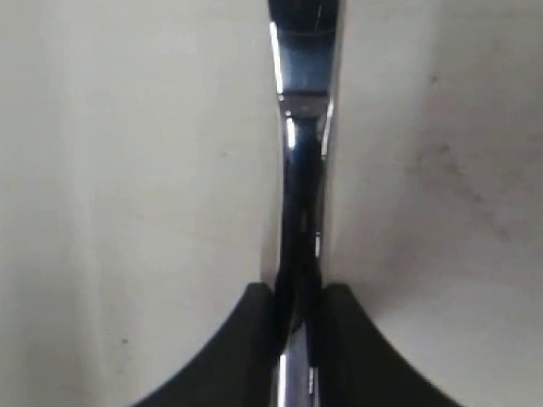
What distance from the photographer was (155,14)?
11.5 cm

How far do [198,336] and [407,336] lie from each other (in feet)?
0.179

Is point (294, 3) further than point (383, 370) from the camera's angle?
Yes

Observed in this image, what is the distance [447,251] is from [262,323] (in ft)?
0.143

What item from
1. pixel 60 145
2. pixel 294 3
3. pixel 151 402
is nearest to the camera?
pixel 151 402

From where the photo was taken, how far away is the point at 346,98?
0.107 meters

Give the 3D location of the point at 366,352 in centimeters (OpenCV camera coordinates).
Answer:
(1.5, 2.4, 8.6)

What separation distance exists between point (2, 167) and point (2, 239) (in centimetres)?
2.2

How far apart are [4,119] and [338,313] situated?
0.098 meters

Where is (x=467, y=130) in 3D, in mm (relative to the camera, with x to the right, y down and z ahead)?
(38, -14, 102)

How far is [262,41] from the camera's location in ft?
0.358

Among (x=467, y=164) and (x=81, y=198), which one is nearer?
(x=467, y=164)

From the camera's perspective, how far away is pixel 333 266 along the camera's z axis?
12.2cm

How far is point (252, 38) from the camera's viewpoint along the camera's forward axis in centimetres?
10.9

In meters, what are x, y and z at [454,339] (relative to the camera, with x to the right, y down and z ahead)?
(0.041, 0.030, 0.120)

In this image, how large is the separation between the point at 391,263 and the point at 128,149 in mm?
67

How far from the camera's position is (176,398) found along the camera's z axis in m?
0.071

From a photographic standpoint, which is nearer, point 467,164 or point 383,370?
point 383,370

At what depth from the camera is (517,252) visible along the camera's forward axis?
0.354ft

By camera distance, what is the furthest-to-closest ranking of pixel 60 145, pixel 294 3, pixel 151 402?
pixel 60 145
pixel 294 3
pixel 151 402

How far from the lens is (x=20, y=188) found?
0.476 ft

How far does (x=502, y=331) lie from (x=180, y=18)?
3.76 inches

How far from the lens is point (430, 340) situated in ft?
0.399
